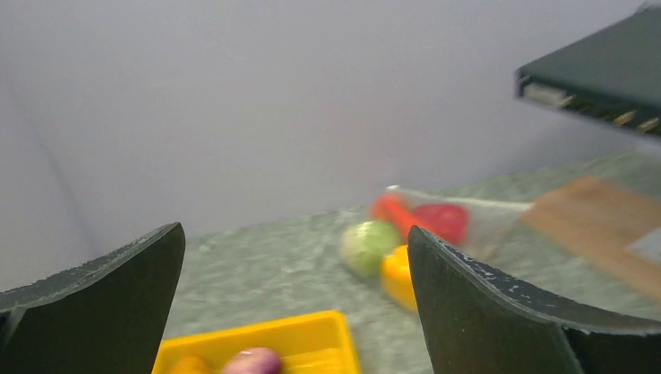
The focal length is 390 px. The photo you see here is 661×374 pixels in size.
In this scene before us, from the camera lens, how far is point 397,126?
2.462ft

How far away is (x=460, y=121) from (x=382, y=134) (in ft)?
0.523

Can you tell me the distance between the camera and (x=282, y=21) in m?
0.612

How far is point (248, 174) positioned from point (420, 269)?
628 millimetres

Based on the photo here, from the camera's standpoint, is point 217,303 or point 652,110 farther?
point 217,303

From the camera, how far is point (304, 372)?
19.47 inches

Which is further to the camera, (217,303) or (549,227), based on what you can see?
(549,227)

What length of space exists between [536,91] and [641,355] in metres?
0.547

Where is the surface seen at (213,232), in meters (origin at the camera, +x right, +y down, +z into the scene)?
(-0.237, 0.092, 0.775)

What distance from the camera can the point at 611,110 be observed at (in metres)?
0.445

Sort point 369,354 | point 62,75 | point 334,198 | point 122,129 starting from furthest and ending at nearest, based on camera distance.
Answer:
point 334,198
point 122,129
point 62,75
point 369,354

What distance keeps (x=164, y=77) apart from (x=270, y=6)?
8.04 inches

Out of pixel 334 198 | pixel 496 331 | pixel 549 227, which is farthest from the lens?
pixel 334 198

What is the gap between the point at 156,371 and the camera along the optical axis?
0.452 metres

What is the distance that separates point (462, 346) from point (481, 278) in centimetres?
1.8

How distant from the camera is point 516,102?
0.783 meters

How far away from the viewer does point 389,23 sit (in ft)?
2.134

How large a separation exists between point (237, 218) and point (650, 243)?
0.701m

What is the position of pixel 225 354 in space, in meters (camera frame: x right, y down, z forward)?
(-0.135, 0.215, 0.488)

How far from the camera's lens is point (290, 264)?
676mm

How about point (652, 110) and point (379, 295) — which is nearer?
point (652, 110)

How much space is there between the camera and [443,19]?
2.188ft

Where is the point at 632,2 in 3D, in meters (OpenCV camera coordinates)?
(0.548, -0.336, 0.728)
